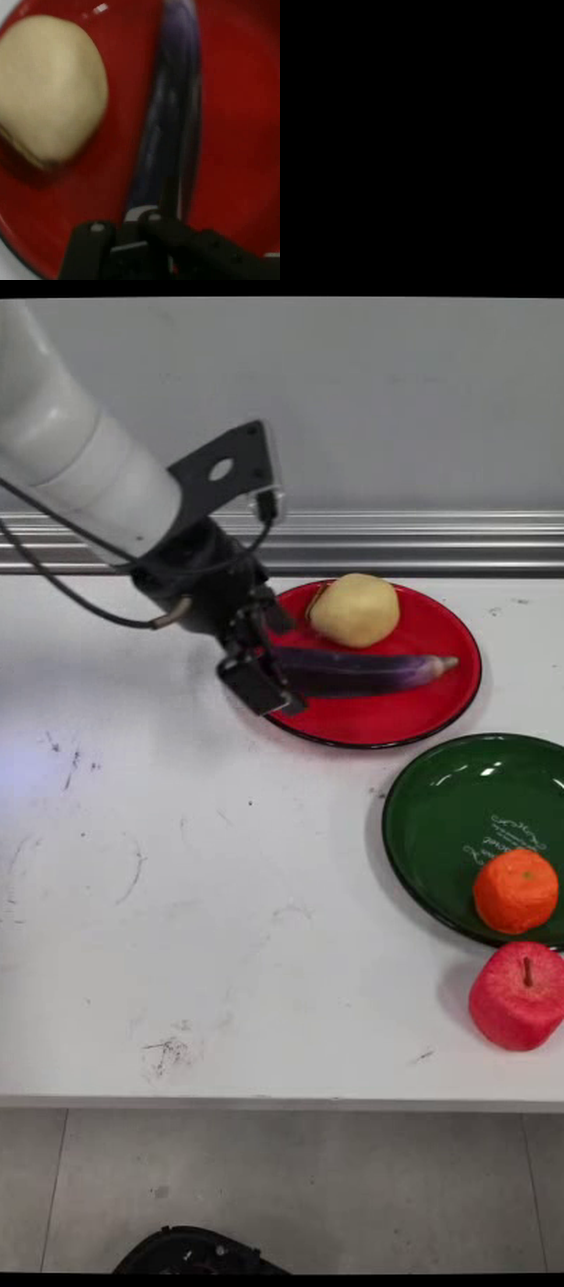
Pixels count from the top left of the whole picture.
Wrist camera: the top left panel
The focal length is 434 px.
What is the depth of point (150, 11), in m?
0.328
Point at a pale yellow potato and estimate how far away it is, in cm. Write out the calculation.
Position in the image: (44, 86)
Opposite edges: (0, 135), (92, 40)
Apparent size = sqrt((92 - 0)^2 + (135 - 40)^2) = 132 px
Actual size: about 8.5 cm
Depth = focal length * actual size / apparent size = 434 * 8.5 / 132 = 27.9 cm
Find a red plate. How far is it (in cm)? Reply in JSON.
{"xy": [267, 79], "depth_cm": 30.1}
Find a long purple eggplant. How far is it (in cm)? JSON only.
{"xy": [174, 101], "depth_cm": 27.8}
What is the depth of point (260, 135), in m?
0.291
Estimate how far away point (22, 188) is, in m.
0.292
